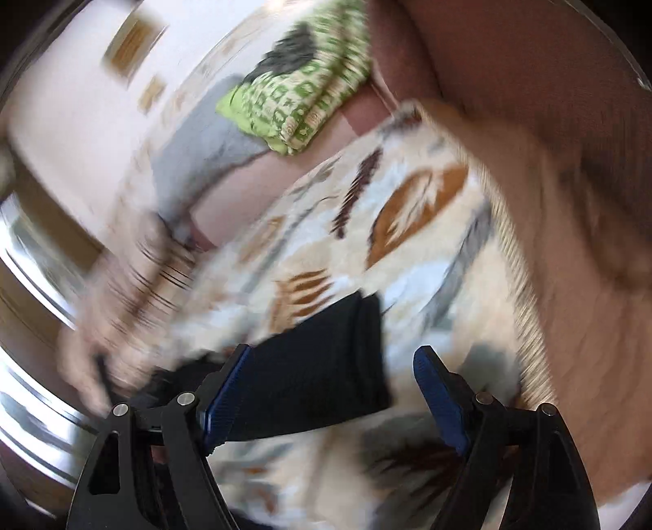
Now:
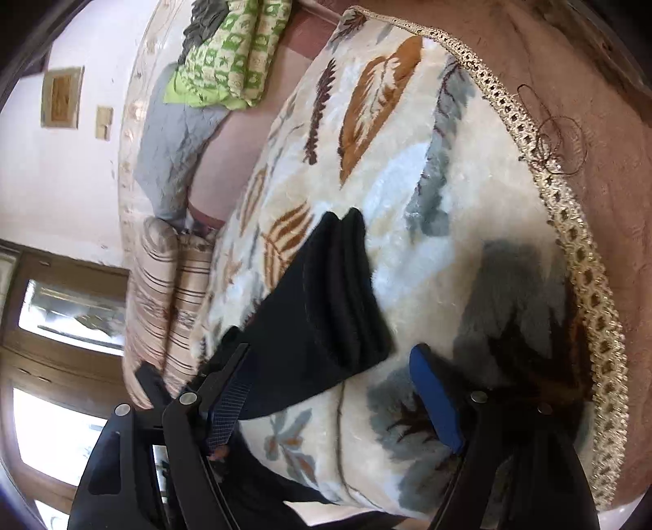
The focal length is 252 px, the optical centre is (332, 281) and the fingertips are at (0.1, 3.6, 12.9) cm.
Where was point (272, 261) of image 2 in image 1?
[279, 308]
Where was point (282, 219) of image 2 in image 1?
[301, 276]
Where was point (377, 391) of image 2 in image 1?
[370, 433]
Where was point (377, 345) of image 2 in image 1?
[385, 394]
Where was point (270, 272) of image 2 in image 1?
[274, 317]
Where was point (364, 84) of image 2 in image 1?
[406, 188]
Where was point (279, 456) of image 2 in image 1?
[234, 481]
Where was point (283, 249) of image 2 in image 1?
[295, 302]
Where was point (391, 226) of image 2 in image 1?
[408, 316]
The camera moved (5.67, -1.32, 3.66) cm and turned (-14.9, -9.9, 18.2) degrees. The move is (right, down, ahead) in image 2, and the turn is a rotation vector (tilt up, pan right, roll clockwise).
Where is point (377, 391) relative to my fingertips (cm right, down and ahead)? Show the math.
Match in image 1: (370, 433)
Lens distortion: too large to triangulate
Estimated depth ≈ 13.4 cm
Right of the camera ≈ 2.6 cm
Down from the camera ≈ 6.3 cm
Offset = (right, down, depth) − fingertips = (2.6, 6.3, 13.4) − (0.1, 3.6, 12.9) = (2.5, 2.7, 0.5) cm
Between the fingers? no
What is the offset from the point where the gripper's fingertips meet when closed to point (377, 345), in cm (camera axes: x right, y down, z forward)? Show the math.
Match in image 1: (385, 394)
Lens distortion: too large to triangulate
Estimated depth ≈ 13.2 cm
Right of the camera ≈ 2.5 cm
Down from the camera ≈ 3.5 cm
Offset = (right, down, depth) − fingertips = (2.5, 3.5, 13.2) − (0.1, 3.6, 12.9) = (2.4, -0.1, 0.3) cm
Between the fingers? maybe
